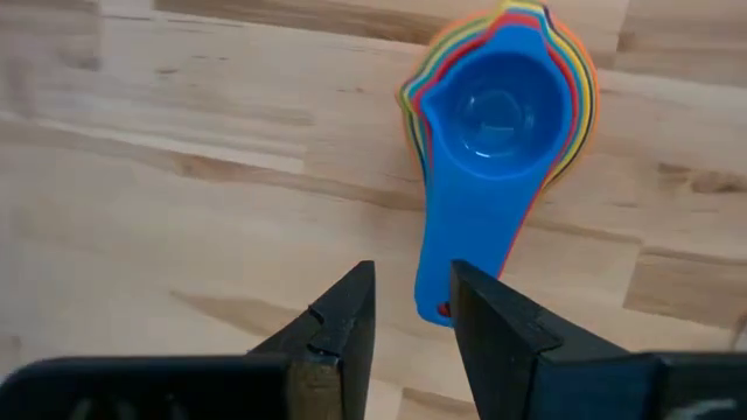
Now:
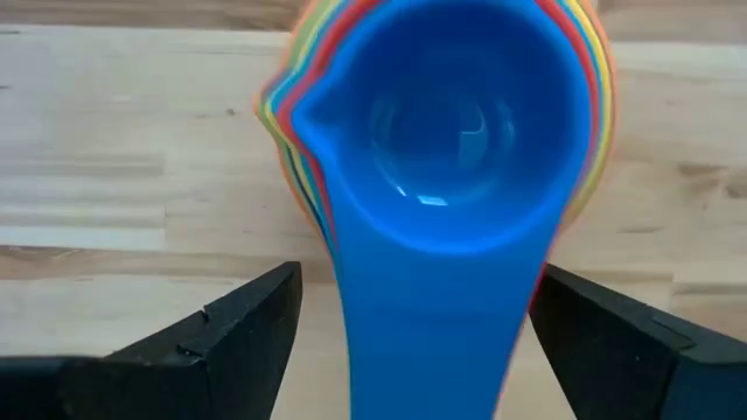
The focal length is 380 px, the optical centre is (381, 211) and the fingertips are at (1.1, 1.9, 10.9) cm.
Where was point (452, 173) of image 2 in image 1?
[497, 144]
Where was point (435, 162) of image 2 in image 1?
[489, 137]
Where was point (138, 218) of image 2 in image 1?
[288, 151]
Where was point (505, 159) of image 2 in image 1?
[527, 139]
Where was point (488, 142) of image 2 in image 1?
[520, 130]
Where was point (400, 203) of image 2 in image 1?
[468, 152]
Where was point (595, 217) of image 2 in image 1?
[593, 192]
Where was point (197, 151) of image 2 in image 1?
[334, 112]
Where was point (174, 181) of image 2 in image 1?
[316, 130]
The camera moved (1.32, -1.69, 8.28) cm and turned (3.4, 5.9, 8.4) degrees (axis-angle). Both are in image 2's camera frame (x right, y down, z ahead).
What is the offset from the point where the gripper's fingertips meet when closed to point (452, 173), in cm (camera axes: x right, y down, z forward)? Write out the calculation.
Match in image 1: (497, 144)
Lens distortion: small
Corrected for the turn = (497, 144) rotated by (-3.4, -5.9, -8.4) degrees = (446, 155)
Shift in y = 155 - 173 = -18 px
Pixels from centre = 155 - 211 = -56 px
Depth = (focal length * move down - pixels from centre * move ahead) / shift = (380 * (-1.69) - (-56) * 8.28) / (-18) = (-642.2 - (-463.68)) / (-18) = -178.52 / (-18) = 9.9 cm
Right of the camera = (x - centre x) * depth / focal length = (452 - 381) * 9.9 / 380 = 1.8 cm
Down from the camera = (y - centre y) * depth / focal length = (173 - 211) * 9.9 / 380 = -1.0 cm
Offset = (right, down, depth) - fingertips = (1.8, -1.0, 9.9) - (1.1, 1.9, 10.9) = (0.7, -2.9, -1.0) cm
Would the fingertips close on that exact spot? no
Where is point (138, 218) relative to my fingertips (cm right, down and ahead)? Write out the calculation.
Match in image 1: (288, 151)
Lens distortion: small
Corrected for the turn = (288, 151) rotated by (-3.4, -5.9, -8.4) degrees = (240, 190)
Shift in x = 240 - 138 = 102 px
Pixels from centre = 240 - 381 = -141 px
Depth = (focal length * move right - pixels from centre * move ahead) / shift = (380 * 1.32 - (-141) * 8.28) / 102 = (501.6 - (-1167.48)) / 102 = 1669.08 / 102 = 16.4 cm
Right of the camera = (x - centre x) * depth / focal length = (138 - 381) * 16.4 / 380 = -10.5 cm
Down from the camera = (y - centre y) * depth / focal length = (218 - 211) * 16.4 / 380 = 0.3 cm
Offset = (right, down, depth) - fingertips = (-10.5, 0.3, 16.4) - (1.1, 1.9, 10.9) = (-11.6, -1.6, 5.5) cm
Would the fingertips close on that exact spot? no
